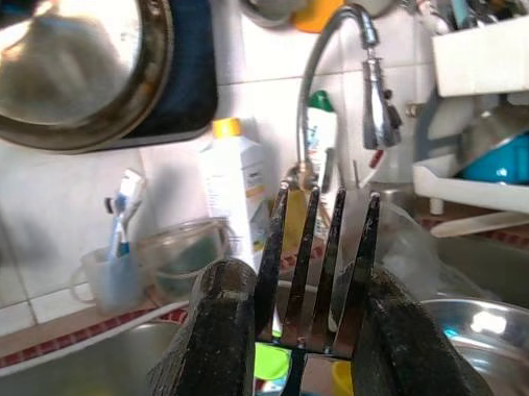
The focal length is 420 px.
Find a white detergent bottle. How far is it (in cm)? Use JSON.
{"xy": [234, 161], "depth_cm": 55.6}
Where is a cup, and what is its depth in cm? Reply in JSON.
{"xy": [113, 278], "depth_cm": 53.6}
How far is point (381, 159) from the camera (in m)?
0.75
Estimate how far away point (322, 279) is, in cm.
10.0
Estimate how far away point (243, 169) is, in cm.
56.2
